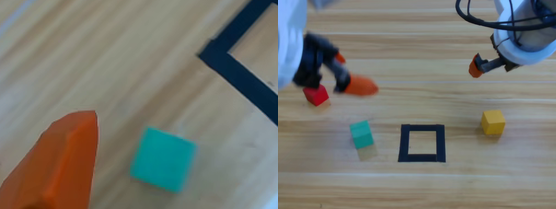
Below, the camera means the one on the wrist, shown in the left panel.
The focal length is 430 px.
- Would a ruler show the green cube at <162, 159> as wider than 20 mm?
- Yes.
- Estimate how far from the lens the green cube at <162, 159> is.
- Estimated at 325 mm.
